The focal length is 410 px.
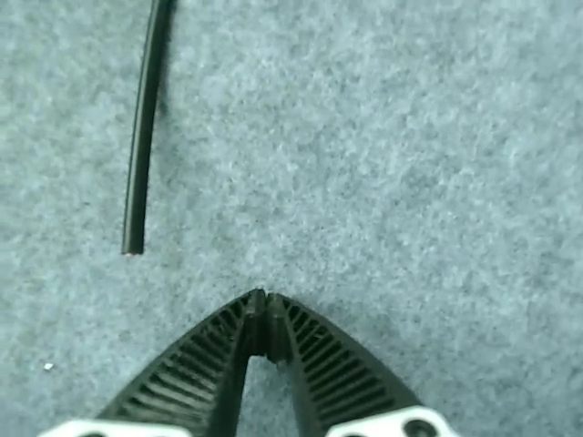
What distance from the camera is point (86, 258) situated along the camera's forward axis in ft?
0.423

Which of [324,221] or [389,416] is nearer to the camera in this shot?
[389,416]

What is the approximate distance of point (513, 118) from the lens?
0.132m

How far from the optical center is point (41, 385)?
128mm

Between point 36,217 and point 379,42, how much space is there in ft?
0.398

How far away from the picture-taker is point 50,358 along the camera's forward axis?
129 millimetres

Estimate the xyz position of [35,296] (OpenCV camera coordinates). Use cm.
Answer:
(-8.3, 2.4, 12.9)

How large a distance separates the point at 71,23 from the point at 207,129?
5.5 cm

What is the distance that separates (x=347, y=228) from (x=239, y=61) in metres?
0.063

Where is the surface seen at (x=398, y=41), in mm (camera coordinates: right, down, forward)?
(31, -57, 132)

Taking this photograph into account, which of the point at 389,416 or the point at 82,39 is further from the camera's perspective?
the point at 82,39

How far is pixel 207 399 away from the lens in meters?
0.081

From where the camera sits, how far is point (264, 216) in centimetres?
13.0

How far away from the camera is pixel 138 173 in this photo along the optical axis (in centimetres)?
11.8

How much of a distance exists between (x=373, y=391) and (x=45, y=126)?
0.406ft

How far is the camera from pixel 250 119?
13.0 cm

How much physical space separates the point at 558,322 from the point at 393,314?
53 mm

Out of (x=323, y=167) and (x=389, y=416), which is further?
(x=323, y=167)

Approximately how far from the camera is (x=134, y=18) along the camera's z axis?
130 millimetres

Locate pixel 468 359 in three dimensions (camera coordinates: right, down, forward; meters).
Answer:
(0.053, 0.045, 0.131)
